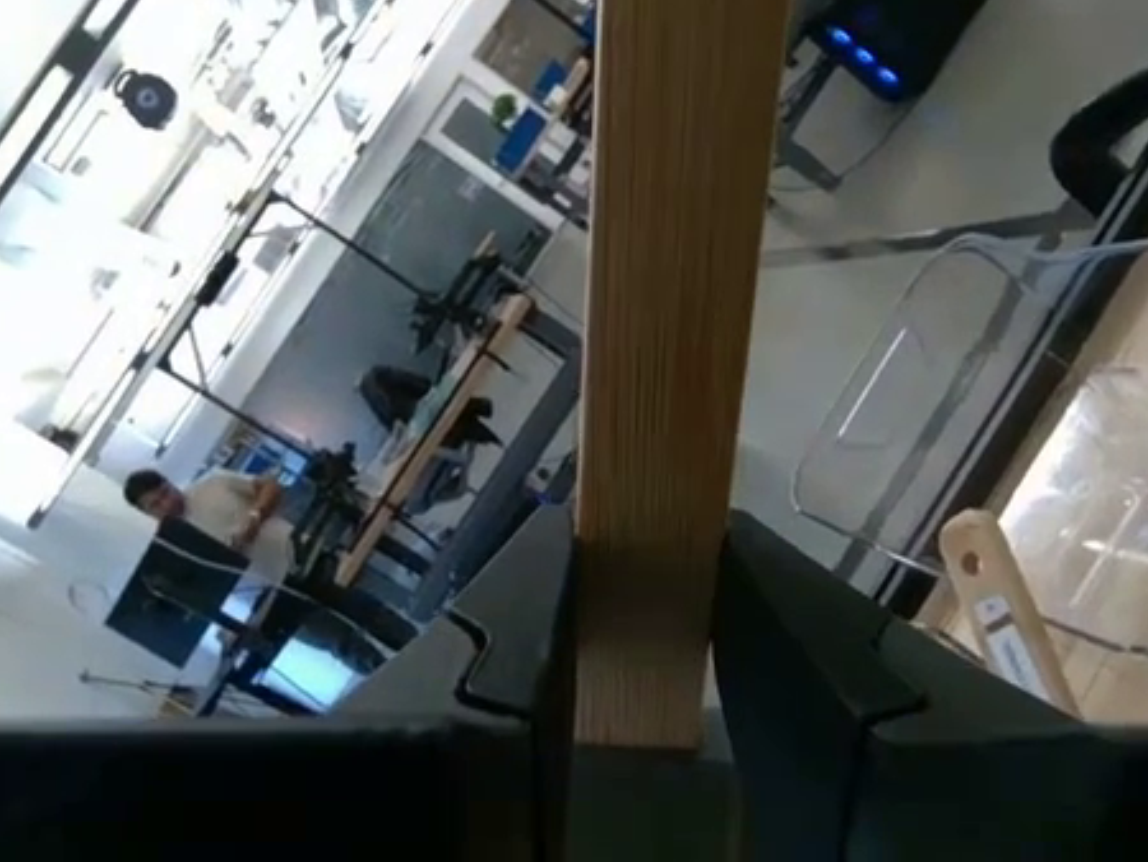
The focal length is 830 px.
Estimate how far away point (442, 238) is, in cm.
402.7
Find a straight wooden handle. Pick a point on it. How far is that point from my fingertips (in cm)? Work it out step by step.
Where the fingertips would meet: pixel (633, 554), depth ≈ 11.0 cm
Straight wooden handle: pixel (986, 572), depth ≈ 28.1 cm
Forward = object depth - fingertip depth = 28.1 - 11.0 = 17.1 cm
Right of the fingertips ≈ 13.7 cm
Down from the fingertips ≈ 3.7 cm
Straight-line distance = √(forward² + right² + down²) = √(17.1² + 13.7² + 3.7²) = 22.2 cm
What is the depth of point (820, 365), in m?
2.67
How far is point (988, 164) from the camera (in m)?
2.51
